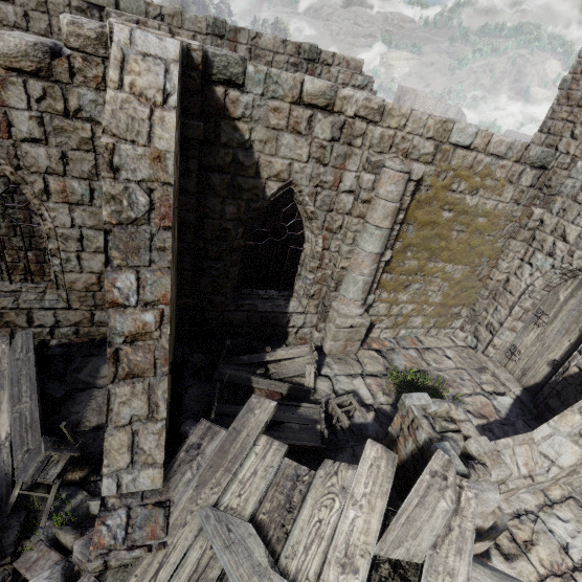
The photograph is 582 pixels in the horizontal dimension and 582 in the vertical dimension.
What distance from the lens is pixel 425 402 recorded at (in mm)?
5308

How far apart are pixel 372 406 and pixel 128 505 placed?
5317 mm

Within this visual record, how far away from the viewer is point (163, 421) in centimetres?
464

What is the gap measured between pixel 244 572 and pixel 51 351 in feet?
20.3

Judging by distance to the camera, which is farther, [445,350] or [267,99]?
[445,350]

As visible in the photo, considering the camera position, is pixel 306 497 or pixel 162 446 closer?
pixel 306 497

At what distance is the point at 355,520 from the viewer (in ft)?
12.9

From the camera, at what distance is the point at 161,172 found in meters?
4.00

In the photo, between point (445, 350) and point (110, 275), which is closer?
point (110, 275)

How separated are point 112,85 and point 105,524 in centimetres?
511

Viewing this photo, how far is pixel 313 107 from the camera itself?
20.6 ft

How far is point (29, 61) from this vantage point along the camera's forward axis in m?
5.07

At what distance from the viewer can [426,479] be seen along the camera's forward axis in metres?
3.93

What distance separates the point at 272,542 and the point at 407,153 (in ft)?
24.1

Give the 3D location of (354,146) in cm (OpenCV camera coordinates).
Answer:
(131, -296, 688)

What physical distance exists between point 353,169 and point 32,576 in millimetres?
8141

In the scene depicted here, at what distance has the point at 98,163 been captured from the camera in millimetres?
6026

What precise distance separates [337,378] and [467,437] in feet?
11.3

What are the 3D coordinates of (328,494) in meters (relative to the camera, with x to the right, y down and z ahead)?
(0.48, 2.61, 4.20)

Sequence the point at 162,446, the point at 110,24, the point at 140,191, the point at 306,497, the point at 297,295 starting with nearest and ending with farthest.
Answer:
the point at 140,191, the point at 306,497, the point at 162,446, the point at 110,24, the point at 297,295

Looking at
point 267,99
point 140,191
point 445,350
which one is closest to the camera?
point 140,191

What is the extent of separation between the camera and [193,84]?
552 centimetres

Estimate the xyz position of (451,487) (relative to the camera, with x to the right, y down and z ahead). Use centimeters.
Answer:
(192, 234, 385)
